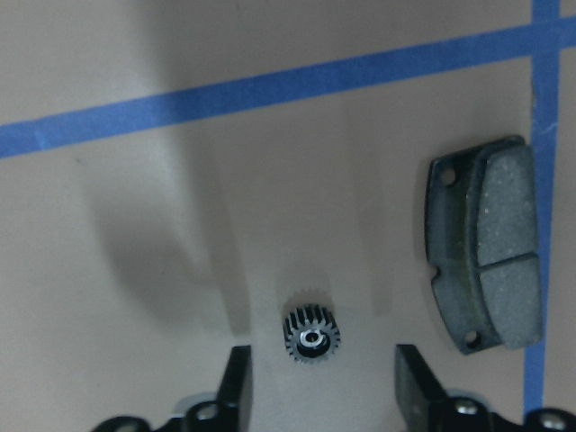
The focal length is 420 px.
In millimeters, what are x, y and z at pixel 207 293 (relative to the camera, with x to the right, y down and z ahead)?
(-32, 29, 159)

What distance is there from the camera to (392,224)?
15.9 cm

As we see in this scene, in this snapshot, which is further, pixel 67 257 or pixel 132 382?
pixel 132 382

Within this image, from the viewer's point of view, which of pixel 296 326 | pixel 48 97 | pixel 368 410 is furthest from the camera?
pixel 368 410

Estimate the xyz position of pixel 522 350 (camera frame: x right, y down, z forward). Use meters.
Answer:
(0.105, 0.060, 0.189)

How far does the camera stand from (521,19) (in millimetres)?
139

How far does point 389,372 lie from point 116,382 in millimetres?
114

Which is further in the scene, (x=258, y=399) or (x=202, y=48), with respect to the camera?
(x=258, y=399)

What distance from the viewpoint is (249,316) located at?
165mm

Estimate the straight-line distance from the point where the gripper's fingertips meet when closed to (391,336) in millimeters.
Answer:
35

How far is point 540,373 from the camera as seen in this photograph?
0.195 meters

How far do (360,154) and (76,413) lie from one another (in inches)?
6.05

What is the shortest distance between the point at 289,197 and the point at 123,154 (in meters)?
0.058

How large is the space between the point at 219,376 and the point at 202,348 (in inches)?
0.61

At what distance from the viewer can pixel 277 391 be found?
17.9 centimetres

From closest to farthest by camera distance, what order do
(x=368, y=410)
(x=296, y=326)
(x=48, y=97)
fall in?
(x=48, y=97) → (x=296, y=326) → (x=368, y=410)

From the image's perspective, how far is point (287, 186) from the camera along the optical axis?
0.489 feet

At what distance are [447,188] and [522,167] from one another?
0.084 feet

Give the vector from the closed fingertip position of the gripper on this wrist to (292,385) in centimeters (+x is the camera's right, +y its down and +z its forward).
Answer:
(-1.2, 1.5, 1.9)

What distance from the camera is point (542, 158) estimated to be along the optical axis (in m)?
0.157

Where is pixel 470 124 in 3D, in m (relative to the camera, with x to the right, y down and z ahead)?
(0.064, -0.033, 0.149)

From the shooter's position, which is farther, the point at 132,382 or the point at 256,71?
the point at 132,382

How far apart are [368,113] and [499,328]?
103mm

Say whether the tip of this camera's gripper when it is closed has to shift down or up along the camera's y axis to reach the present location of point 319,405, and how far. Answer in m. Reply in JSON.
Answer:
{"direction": "down", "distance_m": 0.026}

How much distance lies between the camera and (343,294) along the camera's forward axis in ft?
0.548

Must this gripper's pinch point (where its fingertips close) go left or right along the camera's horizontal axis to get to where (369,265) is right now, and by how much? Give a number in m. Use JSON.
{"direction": "right", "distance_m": 0.019}

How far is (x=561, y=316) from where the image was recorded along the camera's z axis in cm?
18.5
